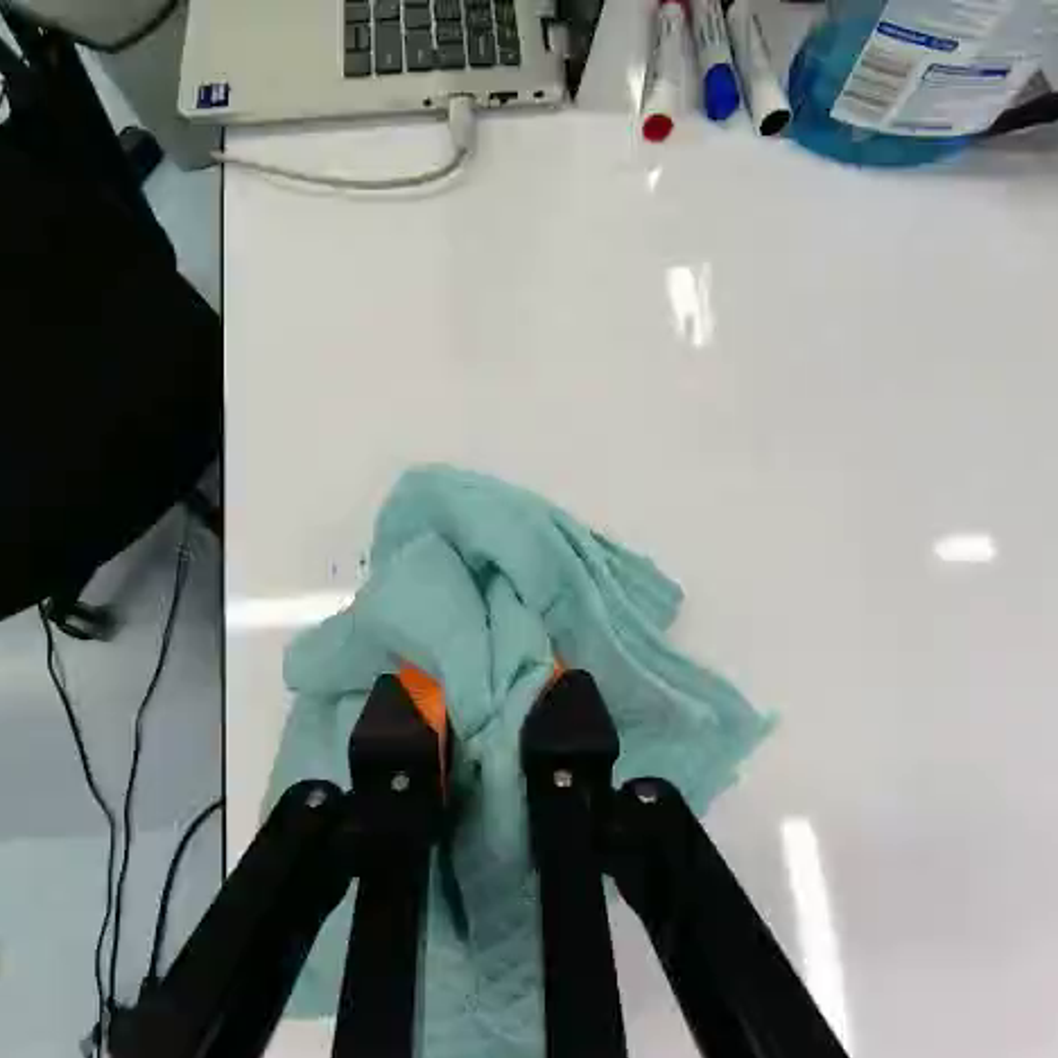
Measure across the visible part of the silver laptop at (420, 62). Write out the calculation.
True size ≈ 21.7 cm
Edges: (184, 62), (561, 62)
Size in pixels = 561 - 184 = 377 px
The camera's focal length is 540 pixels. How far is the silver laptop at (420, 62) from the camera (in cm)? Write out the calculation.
Distance from the camera = focal length * true size / size in pixels = 540 * 21.7 / 377 = 31.1 cm
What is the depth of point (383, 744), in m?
0.12
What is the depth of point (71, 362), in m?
0.51
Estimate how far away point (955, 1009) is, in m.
0.20
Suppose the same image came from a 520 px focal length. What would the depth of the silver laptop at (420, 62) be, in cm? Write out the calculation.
Distance from the camera = focal length * true size / size in pixels = 520 * 21.7 / 377 = 29.9 cm
